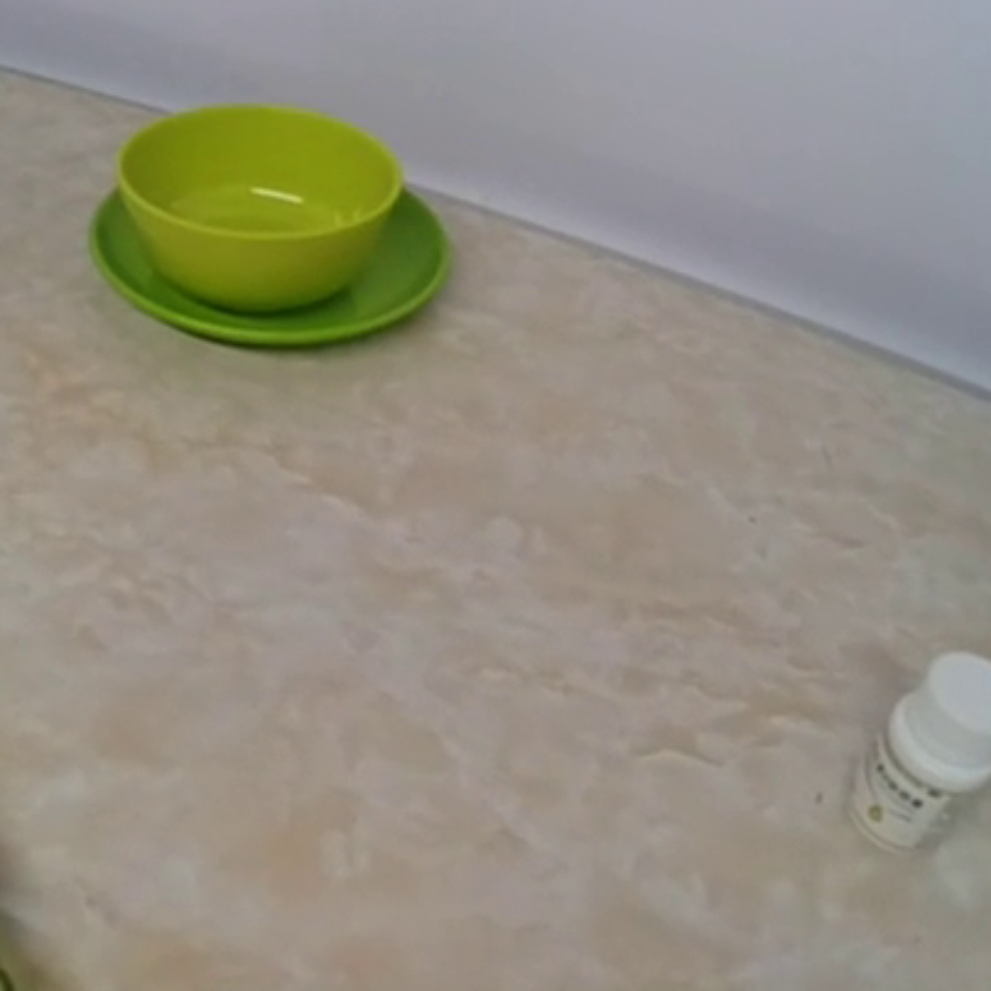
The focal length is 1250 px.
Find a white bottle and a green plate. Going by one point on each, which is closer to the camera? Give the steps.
White bottle: at (940, 749), depth ≈ 32.3 cm
Green plate: at (410, 263), depth ≈ 51.7 cm
Comparison: 32.3 < 51.7
Closer: white bottle
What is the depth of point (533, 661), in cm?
39.0
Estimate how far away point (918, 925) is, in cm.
33.6
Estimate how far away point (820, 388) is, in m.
0.515
